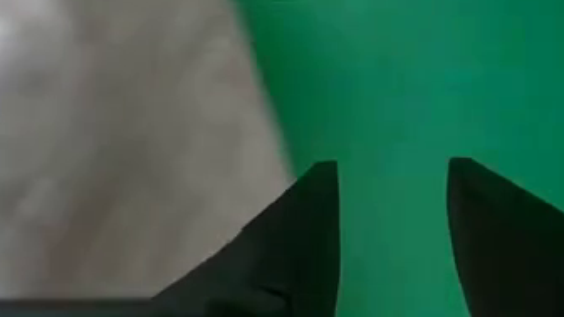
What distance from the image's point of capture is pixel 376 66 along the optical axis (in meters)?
0.184

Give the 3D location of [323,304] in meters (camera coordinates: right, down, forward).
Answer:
(0.006, 0.022, 0.083)

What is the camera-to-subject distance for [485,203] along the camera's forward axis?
0.083m

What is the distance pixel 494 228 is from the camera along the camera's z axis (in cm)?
7.9

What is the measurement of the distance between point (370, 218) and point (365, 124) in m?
0.035

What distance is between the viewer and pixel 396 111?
188 millimetres

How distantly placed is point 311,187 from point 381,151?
0.106 meters

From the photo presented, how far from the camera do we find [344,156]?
19.1 cm

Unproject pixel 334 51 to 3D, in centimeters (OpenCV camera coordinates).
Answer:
(1.8, -3.7, 18.2)

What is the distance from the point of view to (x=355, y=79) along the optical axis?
185mm

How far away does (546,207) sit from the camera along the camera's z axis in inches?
3.16

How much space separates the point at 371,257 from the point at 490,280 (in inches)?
4.75

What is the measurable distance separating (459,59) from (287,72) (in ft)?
0.199

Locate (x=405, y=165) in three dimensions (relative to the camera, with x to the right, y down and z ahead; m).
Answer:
(0.045, 0.002, 0.193)

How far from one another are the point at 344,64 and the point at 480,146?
0.195 ft

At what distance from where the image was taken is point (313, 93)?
185 millimetres

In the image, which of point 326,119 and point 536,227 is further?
point 326,119

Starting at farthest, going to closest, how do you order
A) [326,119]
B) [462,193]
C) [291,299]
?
1. [326,119]
2. [462,193]
3. [291,299]

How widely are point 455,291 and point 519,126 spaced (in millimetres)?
67

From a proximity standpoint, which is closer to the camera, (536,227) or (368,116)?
(536,227)

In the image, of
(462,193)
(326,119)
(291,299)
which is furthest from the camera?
(326,119)

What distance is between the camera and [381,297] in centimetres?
20.6
